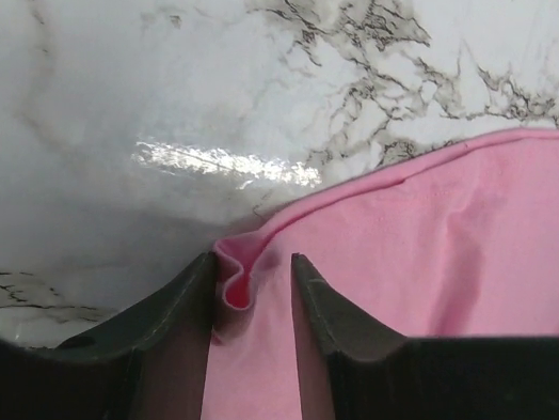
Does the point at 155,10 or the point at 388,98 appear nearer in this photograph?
the point at 155,10

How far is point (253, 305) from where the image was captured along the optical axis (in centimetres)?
16.1

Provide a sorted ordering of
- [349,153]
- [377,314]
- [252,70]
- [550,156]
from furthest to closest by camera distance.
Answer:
[550,156] → [377,314] → [349,153] → [252,70]

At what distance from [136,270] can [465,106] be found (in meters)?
0.175

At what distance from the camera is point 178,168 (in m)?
0.138

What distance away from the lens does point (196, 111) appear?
0.449 ft

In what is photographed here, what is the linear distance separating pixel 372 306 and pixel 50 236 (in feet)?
0.486

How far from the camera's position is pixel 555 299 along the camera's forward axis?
32.5 centimetres

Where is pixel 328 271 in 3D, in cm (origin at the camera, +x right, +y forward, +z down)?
(2.1, 18.5, 2.7)

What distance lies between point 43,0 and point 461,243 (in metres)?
0.221

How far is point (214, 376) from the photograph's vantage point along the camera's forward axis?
164mm

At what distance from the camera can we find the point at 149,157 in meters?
0.132

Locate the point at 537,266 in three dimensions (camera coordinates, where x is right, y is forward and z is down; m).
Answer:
(0.181, 0.294, 0.040)

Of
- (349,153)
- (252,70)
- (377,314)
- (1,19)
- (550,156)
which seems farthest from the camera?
(550,156)

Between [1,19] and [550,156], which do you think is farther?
[550,156]

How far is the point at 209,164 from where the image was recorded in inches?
5.65

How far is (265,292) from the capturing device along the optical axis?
0.166m

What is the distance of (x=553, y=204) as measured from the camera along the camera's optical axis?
0.935ft

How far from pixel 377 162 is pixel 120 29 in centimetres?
11.7

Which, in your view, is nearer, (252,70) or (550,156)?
(252,70)

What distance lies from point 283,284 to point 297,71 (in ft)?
0.273

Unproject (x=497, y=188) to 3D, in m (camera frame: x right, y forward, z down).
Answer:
(0.126, 0.243, -0.012)

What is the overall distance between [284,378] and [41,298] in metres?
0.106
